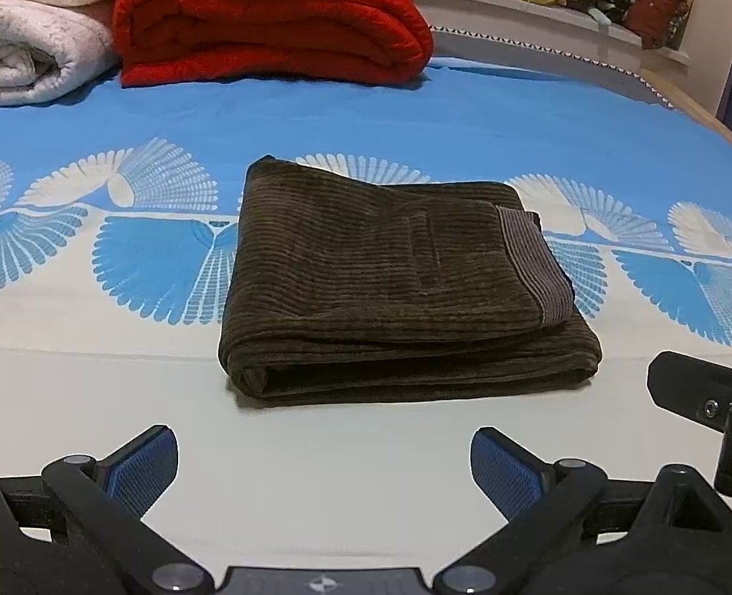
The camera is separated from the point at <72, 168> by 22.7 inches.
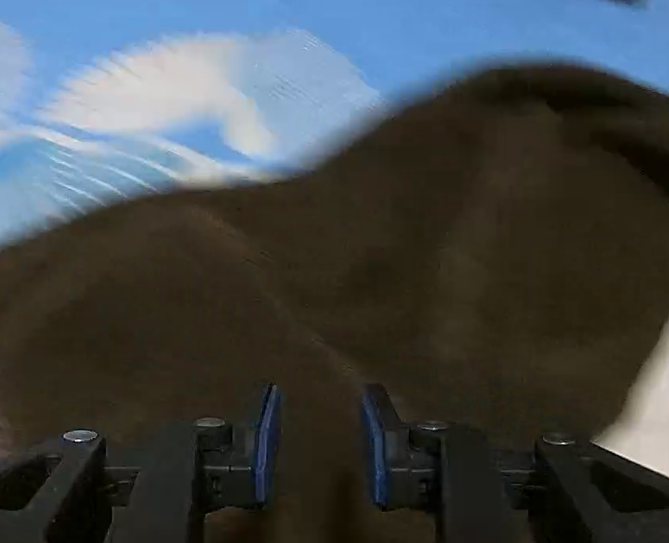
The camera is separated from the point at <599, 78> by 15.8 inches.
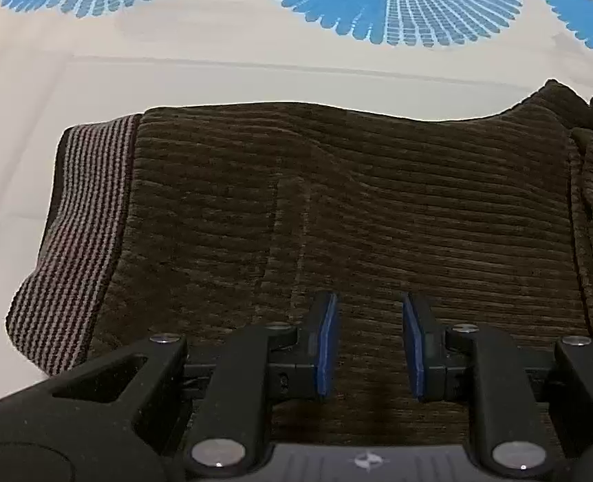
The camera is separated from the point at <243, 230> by 9.9 inches.
